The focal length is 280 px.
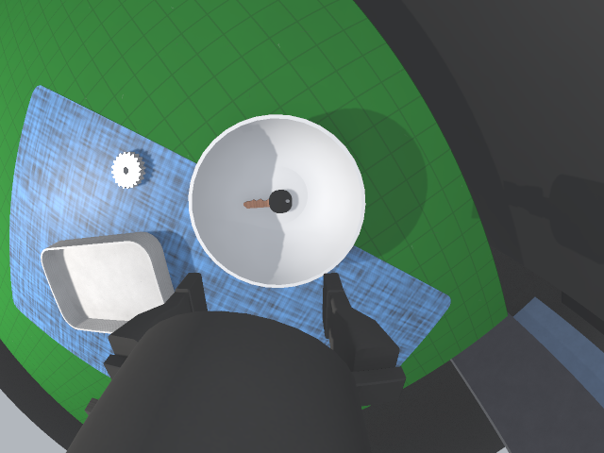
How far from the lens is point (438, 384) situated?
4.756 ft

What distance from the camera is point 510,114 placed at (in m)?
0.237

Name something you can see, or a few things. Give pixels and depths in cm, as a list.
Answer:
- key (273,202): 25.3 cm
- gear (128,170): 23.4 cm
- tray (107,278): 27.5 cm
- bowl (266,170): 24.9 cm

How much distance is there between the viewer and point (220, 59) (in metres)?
0.219

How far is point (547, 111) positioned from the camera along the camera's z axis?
0.178m

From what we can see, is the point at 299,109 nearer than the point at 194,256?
Yes

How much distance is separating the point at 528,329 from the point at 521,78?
1.685m

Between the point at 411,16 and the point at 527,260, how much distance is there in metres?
0.428

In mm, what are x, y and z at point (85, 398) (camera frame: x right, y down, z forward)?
(-440, 350, 357)

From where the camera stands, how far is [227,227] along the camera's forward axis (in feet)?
0.811

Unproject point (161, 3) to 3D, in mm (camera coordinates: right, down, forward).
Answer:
(-146, -232, 193)

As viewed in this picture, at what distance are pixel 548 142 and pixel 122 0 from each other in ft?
1.612

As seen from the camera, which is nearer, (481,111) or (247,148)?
(247,148)

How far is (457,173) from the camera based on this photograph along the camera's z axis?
0.857 ft

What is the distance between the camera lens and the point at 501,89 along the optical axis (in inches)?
8.82

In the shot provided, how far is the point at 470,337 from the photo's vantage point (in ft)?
1.093

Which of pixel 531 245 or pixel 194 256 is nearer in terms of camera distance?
pixel 194 256

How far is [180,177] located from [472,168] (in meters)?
0.438
